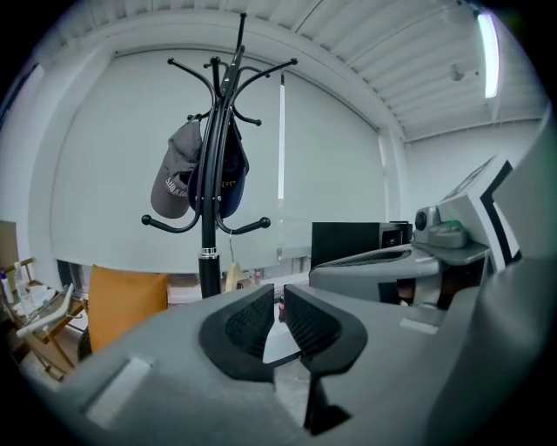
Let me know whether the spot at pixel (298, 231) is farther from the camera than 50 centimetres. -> yes
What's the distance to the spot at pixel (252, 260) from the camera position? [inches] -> It's 31.0 inches away.
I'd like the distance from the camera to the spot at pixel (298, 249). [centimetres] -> The camera is 93.4 centimetres from the spot at pixel (298, 249).
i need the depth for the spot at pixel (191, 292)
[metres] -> I'd estimate 0.801 metres.
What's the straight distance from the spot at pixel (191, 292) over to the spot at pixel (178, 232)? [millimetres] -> approx 868 millimetres
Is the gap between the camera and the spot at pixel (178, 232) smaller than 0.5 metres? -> yes
